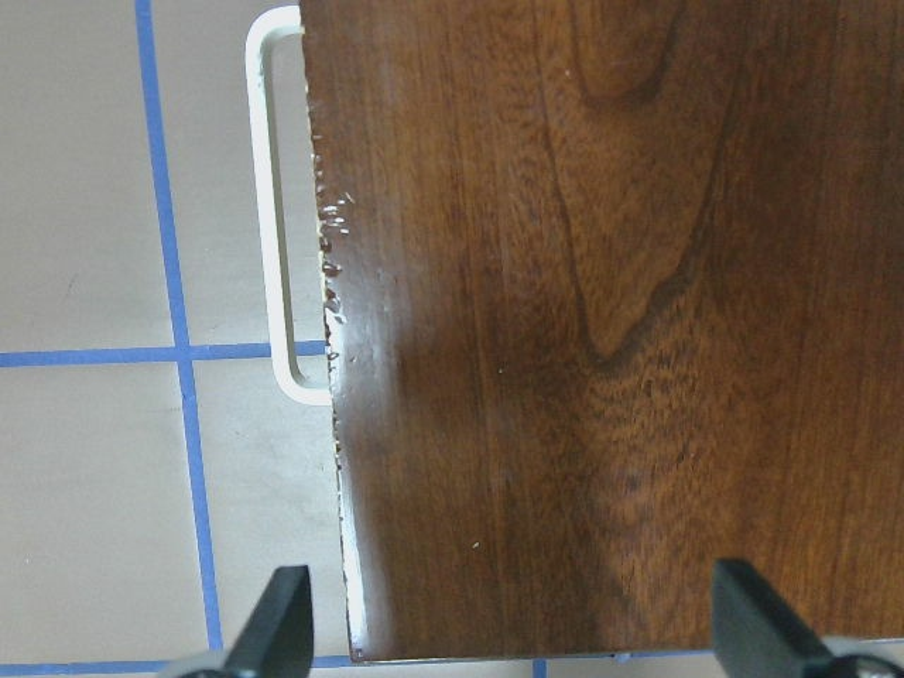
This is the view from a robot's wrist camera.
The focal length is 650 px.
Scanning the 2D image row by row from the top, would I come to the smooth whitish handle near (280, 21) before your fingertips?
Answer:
yes
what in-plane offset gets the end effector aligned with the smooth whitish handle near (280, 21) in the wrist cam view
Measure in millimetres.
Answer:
left by 83 / up by 173
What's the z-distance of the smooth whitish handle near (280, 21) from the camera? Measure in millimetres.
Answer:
261
